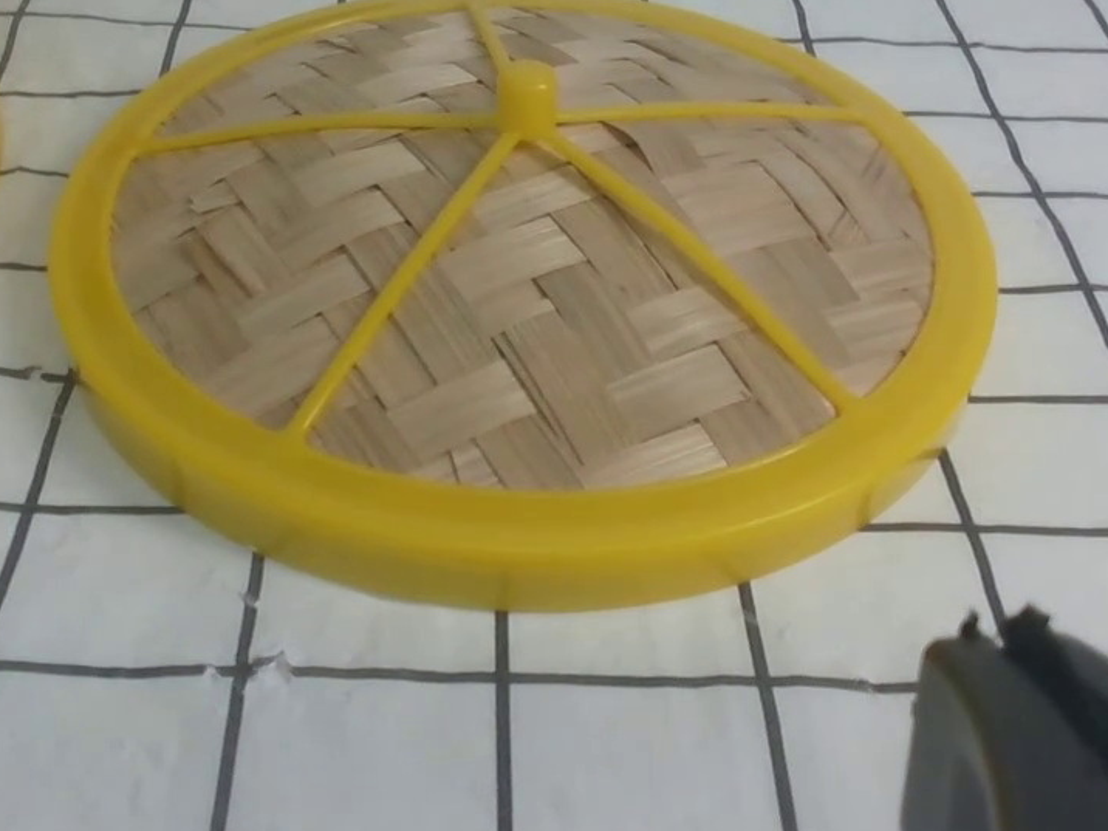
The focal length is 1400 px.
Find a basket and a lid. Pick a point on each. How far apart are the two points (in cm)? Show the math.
Basket: pixel (525, 270), depth ≈ 31.1 cm
Lid: pixel (635, 235), depth ≈ 31.8 cm
Gap in the image plane ≈ 2.7 cm
Depth gap = 31.8 - 31.1 = 0.7 cm
Total distance = √(gap in the image plane² + depth gap²) = √(2.7² + 0.7²) = 2.8 cm
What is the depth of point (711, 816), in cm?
24.5
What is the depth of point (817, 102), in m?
0.365
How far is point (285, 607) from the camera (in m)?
0.278
